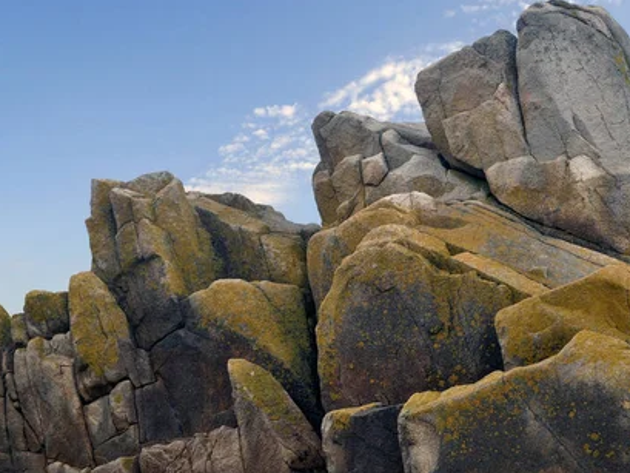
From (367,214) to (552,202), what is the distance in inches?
276

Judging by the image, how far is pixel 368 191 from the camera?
1366 inches

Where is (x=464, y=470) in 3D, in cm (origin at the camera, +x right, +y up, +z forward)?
(355, -558, 1921)

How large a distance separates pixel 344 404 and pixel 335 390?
1.81 feet

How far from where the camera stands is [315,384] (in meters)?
28.1

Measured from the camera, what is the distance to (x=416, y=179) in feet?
109

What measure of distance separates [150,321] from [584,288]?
53.5 ft

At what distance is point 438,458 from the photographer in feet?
64.1

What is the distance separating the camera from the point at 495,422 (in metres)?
19.1

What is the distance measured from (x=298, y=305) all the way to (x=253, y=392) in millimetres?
5139

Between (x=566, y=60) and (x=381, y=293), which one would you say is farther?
(x=566, y=60)

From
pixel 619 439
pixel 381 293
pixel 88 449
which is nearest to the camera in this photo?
pixel 619 439

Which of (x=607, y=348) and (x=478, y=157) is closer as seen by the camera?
(x=607, y=348)

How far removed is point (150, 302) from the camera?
30.8m

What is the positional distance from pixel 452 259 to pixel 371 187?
1047 cm

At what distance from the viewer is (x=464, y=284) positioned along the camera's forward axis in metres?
23.8

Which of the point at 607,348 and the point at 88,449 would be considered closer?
the point at 607,348

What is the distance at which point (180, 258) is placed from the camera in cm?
3257

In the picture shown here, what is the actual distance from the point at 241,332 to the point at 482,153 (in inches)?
467

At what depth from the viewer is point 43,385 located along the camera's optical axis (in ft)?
102

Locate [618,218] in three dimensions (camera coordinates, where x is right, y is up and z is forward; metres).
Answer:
(10.88, 0.67, 28.74)

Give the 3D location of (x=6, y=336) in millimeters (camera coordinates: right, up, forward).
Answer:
(-12201, -3986, 33404)

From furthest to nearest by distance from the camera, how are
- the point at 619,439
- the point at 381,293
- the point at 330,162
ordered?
the point at 330,162, the point at 381,293, the point at 619,439
